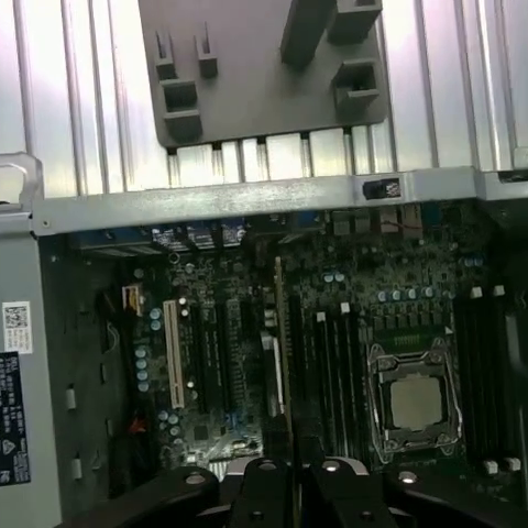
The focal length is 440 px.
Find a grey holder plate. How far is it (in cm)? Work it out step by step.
Pixel: (222, 85)
Edge pixels: (149, 74), (377, 47)
Apparent size = √((377 - 149)² + (74 - 47)²) = 230 px
Real size ≈ 20.6 cm
Depth = focal length · real size / apparent size = 440 · 20.6 / 230 = 39.4 cm
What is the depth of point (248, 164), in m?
0.39
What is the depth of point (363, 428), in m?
0.37
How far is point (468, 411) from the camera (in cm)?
37.6
